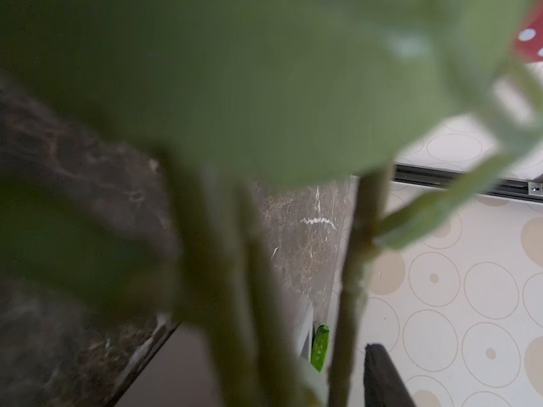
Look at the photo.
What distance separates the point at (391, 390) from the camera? 7.3 cm
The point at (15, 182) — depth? 7.8 cm
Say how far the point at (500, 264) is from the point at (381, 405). 70.0 cm
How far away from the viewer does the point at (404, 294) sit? 63.6 cm
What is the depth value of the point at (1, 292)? 8.0 cm
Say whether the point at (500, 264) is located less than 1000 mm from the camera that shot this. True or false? true
